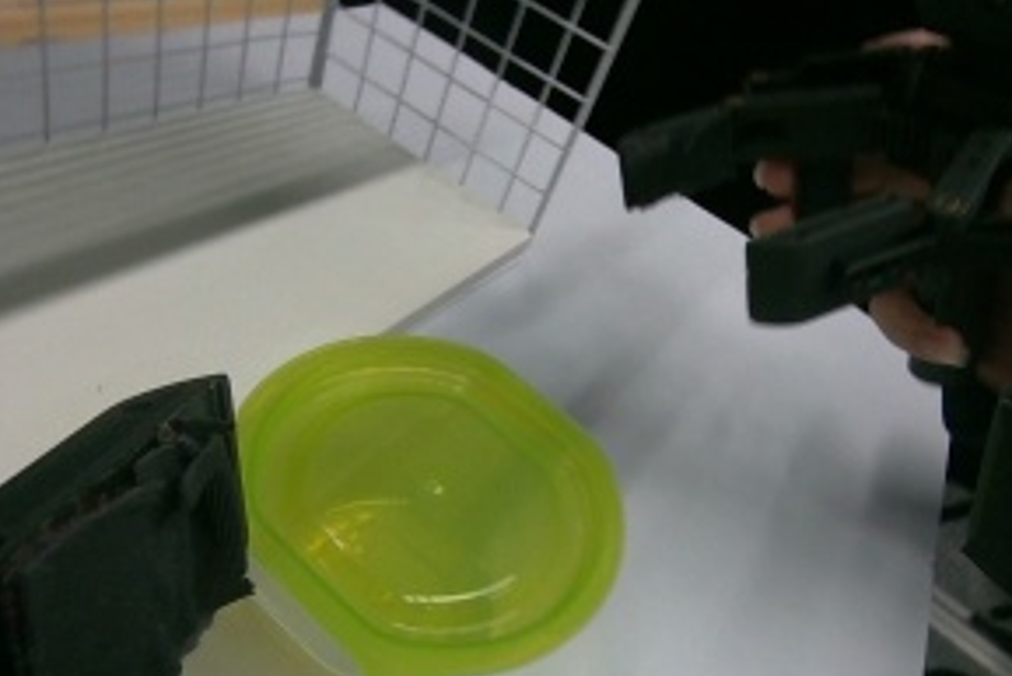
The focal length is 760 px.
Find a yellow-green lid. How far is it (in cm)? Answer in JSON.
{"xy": [435, 509], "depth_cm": 19.9}
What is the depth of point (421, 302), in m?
0.325
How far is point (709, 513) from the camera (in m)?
0.321
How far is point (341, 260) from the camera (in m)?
0.323
